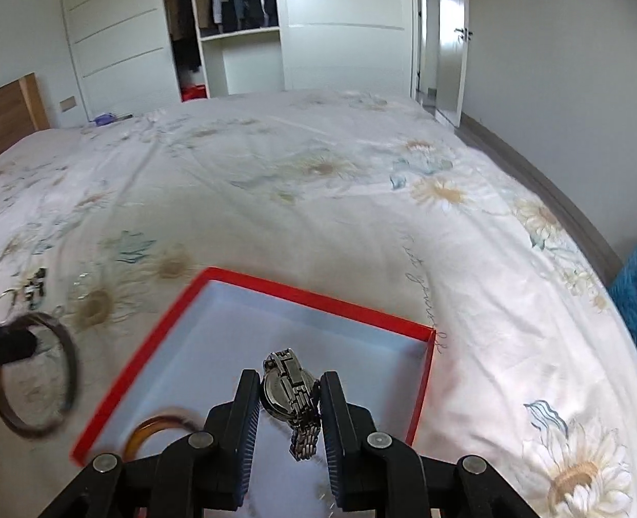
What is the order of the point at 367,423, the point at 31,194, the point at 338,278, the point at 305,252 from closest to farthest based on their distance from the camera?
the point at 367,423 < the point at 338,278 < the point at 305,252 < the point at 31,194

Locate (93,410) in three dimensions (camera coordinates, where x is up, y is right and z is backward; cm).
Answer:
(-12.7, -19.5, -20.0)

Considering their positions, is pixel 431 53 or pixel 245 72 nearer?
pixel 245 72

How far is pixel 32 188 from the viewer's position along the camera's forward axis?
0.622m

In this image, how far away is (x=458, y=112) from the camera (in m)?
2.612

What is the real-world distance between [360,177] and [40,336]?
0.473 metres

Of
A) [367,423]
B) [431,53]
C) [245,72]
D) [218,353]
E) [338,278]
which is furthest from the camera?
[431,53]

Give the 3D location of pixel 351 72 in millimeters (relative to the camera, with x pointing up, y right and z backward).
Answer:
(1176, 227, -1741)

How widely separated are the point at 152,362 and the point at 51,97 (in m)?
2.287

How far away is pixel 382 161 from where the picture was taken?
1.603ft

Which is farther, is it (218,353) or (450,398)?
(218,353)

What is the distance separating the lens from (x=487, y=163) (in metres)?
0.500

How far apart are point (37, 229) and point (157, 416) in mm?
538

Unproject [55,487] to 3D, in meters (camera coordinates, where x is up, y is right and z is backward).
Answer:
(-0.183, -0.216, -0.138)

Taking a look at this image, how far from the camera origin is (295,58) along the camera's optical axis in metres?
1.681

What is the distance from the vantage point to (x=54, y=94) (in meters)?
1.352

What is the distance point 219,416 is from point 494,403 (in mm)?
221

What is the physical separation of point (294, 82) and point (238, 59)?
67.9 cm

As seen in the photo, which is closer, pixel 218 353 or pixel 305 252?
pixel 218 353

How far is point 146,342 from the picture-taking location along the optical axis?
0.727ft

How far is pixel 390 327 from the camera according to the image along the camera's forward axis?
23.6cm

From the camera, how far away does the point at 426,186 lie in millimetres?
414

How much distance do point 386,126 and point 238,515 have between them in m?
0.745
